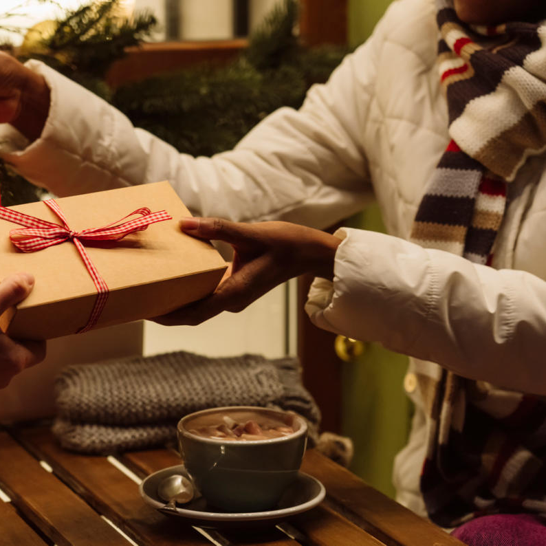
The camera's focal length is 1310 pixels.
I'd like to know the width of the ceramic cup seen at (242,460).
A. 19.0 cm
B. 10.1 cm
B. 10.1 cm
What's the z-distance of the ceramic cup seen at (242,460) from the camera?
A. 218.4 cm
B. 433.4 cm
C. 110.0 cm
C. 110.0 cm
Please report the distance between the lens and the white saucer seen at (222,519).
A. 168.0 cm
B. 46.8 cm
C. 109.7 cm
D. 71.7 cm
C. 109.7 cm
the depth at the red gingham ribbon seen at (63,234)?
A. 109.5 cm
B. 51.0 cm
A. 109.5 cm
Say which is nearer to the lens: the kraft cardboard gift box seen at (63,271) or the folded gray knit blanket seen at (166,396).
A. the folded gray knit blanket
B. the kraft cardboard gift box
B. the kraft cardboard gift box
